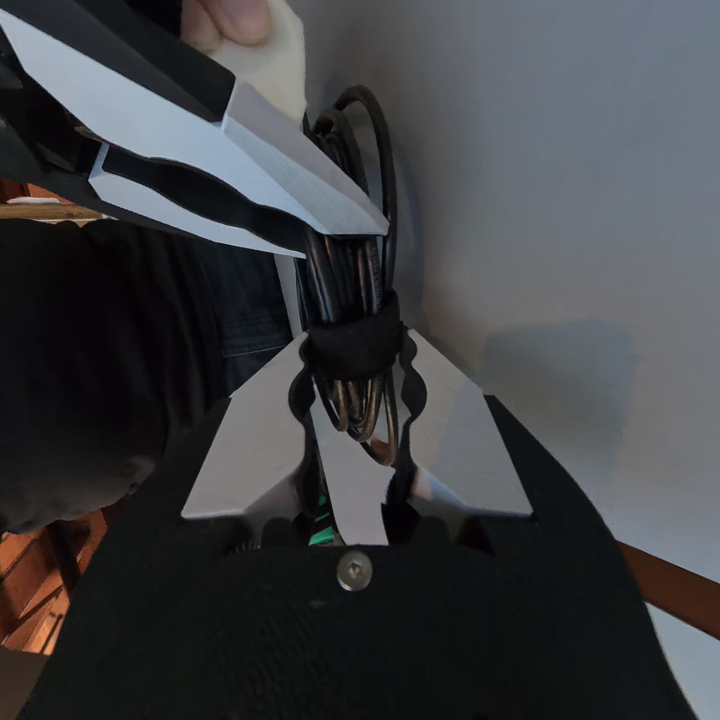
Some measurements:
Give me the range from the camera to the spot at column 645, row 417. (in millimeters) Leave out the unit.
Answer:
95
Could you check which is nearer to the camera, the spot at column 342, row 13 or the spot at column 666, row 353?
Answer:
spot at column 666, row 353
Pick the nearer of the spot at column 21, row 555 and the spot at column 122, row 561.
Answer:
spot at column 122, row 561
Find the depth of the spot at column 389, row 479. (in millimeters) Leave out the unit.
Answer:
249
Distance between the spot at column 21, row 555 and the spot at column 645, row 417 please
(in millimeters) Leave out the unit.
Answer:
6417
How far apart, point to point, are the spot at column 666, row 353 and the spot at column 88, row 524, in millimeters? Leave out the unit.
Answer:
6905
How far away does the spot at column 88, row 524 sit from the point where this was shot, in millimeters? Leave out the unit.
Answer:
4763
